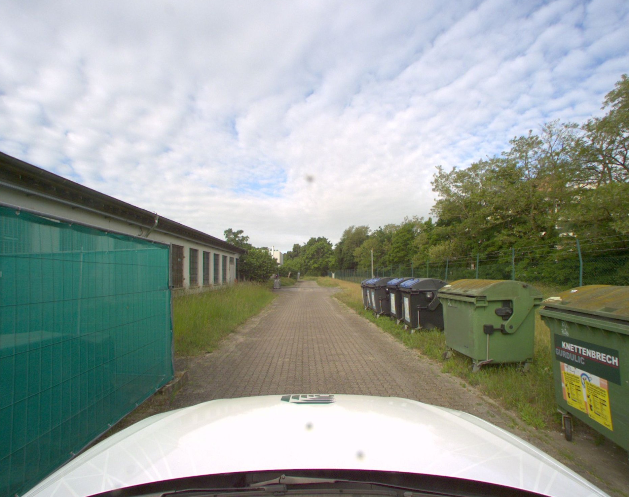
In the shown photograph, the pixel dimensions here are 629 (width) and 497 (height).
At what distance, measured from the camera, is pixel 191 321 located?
314 inches

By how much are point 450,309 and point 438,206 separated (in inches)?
1457

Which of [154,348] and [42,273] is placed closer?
[42,273]

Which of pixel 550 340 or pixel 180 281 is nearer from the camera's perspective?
pixel 550 340

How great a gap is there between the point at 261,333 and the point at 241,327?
4.24ft

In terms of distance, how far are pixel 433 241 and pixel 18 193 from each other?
49.4 metres

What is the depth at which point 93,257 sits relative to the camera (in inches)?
109

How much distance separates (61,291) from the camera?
2339mm

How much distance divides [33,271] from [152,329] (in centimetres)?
183

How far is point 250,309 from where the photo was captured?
43.7 ft

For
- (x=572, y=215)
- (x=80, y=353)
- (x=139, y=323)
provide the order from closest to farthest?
(x=80, y=353) → (x=139, y=323) → (x=572, y=215)

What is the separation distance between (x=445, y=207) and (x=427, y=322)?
3556cm

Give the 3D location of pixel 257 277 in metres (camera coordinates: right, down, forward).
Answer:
(-5.49, 2.75, 30.70)

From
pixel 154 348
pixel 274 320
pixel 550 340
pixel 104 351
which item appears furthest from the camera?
pixel 274 320

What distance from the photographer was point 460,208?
41396 mm

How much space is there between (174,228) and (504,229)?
1267 inches

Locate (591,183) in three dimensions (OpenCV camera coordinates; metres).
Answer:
(20.59, -4.71, 25.46)

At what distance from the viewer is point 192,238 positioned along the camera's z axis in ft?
63.0

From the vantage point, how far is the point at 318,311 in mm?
14803

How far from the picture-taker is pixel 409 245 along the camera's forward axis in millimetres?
57901

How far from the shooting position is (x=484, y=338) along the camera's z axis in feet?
15.7

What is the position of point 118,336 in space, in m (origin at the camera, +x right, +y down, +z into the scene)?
(-1.92, 0.85, 3.07)
